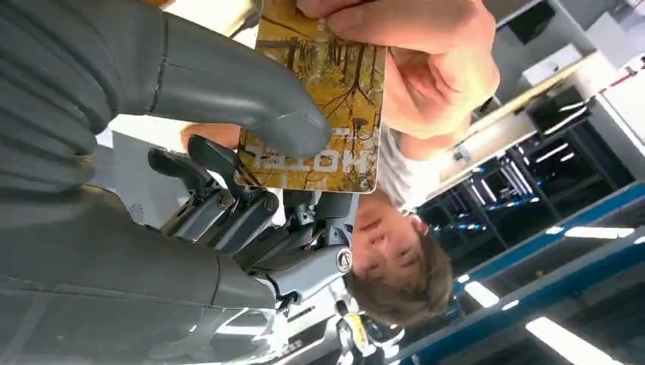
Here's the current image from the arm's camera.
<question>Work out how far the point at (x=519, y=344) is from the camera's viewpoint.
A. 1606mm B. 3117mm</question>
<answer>B</answer>
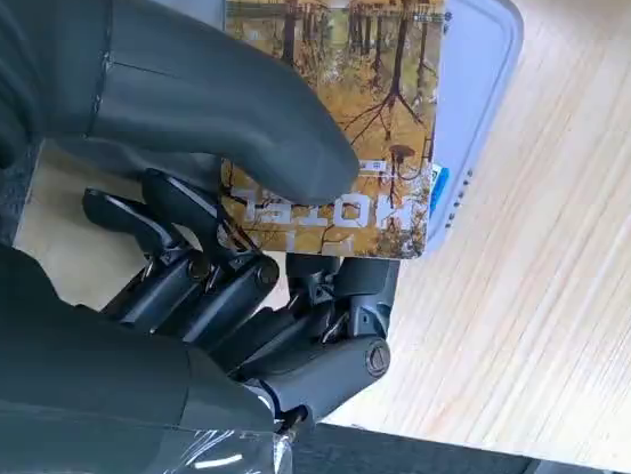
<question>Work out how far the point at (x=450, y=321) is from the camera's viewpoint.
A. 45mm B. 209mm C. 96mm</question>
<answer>B</answer>
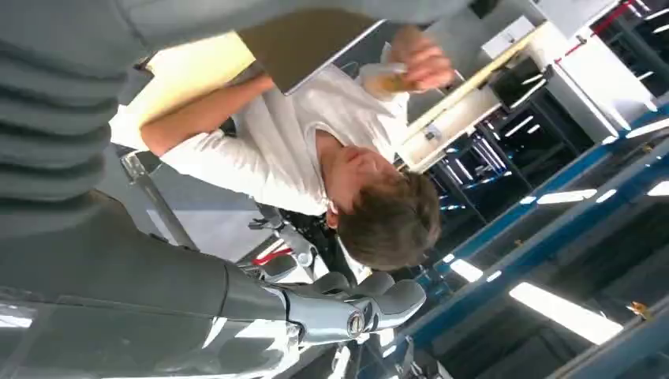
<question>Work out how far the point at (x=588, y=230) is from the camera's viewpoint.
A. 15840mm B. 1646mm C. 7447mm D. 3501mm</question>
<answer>D</answer>
